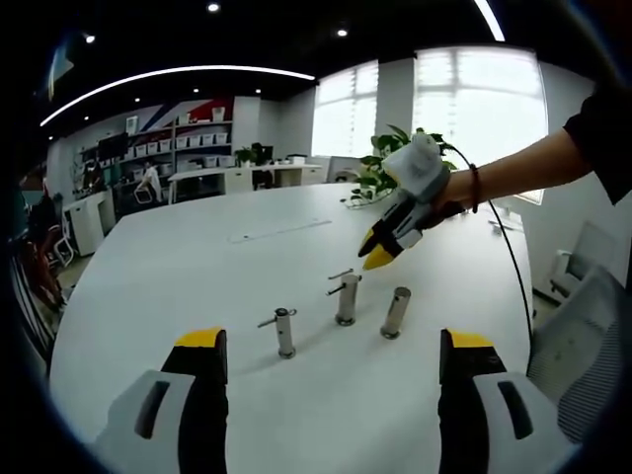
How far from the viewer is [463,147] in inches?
74.93

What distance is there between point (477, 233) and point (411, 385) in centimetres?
68.7

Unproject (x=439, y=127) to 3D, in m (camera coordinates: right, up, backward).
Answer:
(1.376, 1.405, -2.063)

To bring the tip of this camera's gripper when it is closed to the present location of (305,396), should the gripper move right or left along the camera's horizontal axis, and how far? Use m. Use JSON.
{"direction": "left", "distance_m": 0.025}

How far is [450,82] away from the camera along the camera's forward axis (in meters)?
1.72

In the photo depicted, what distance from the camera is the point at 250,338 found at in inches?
8.34

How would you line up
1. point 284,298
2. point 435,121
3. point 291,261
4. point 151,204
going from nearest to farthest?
point 284,298, point 291,261, point 435,121, point 151,204

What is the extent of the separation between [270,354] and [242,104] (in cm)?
568.9

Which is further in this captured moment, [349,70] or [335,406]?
[349,70]

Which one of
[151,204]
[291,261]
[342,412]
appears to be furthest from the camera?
[151,204]

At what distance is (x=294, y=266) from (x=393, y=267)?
0.19 meters

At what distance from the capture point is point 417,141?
20.2 centimetres

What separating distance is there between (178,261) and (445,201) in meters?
0.48

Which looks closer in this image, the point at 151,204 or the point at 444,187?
the point at 444,187

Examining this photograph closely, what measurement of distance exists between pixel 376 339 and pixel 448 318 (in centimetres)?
11.9

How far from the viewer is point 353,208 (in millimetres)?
775

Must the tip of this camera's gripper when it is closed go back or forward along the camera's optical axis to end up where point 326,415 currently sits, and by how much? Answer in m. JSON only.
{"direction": "forward", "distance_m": 0.020}

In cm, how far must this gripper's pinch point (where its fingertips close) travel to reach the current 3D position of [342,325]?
13.7

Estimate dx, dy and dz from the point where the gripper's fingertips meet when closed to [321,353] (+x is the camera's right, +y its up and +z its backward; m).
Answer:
(-0.012, -0.063, -0.088)

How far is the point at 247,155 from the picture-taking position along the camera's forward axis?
9.728 feet

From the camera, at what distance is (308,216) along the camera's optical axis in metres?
0.65

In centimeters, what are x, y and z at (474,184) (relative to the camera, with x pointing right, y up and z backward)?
(18.5, 7.2, -21.3)

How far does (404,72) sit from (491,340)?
324.8cm

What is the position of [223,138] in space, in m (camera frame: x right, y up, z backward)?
(-2.495, 2.419, -4.078)

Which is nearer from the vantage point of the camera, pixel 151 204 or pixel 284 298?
pixel 284 298

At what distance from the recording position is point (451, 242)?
1.744ft

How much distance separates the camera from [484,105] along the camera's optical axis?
4.946ft
